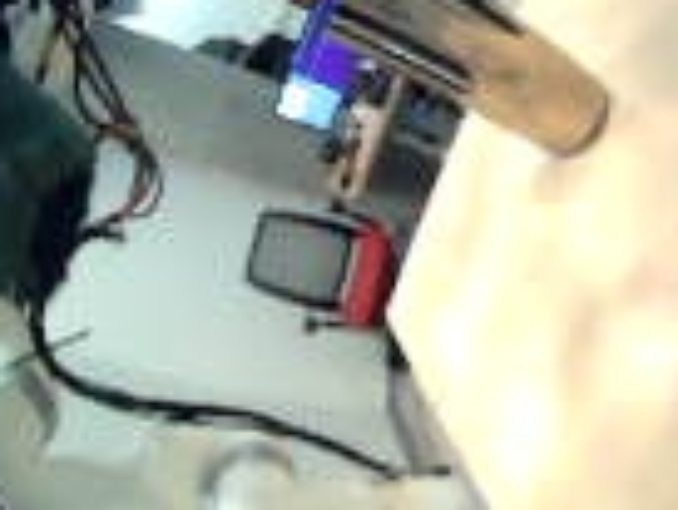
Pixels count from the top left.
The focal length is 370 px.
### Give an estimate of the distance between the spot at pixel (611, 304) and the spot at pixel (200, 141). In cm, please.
243

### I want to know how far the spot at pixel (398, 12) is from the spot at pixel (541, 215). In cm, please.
26

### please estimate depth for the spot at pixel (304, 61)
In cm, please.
185

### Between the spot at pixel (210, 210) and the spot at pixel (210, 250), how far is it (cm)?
25

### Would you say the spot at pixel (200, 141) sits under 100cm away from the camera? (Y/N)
N

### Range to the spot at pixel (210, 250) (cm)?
233

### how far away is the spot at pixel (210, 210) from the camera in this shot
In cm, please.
241

